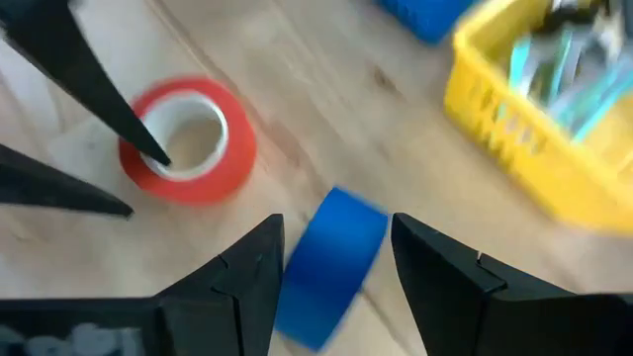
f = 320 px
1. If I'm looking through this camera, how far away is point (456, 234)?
16.3 cm
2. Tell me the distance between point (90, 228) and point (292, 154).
11.1 cm
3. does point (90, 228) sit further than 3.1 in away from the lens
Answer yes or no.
yes
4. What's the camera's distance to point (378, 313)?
15.4 cm
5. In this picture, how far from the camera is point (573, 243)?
16.2 cm
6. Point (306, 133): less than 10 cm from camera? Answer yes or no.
no
